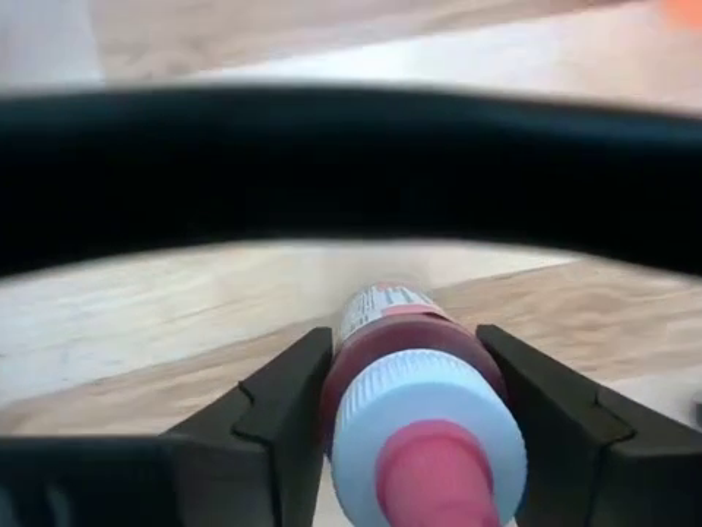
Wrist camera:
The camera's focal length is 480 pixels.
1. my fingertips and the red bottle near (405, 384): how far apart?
0.04m
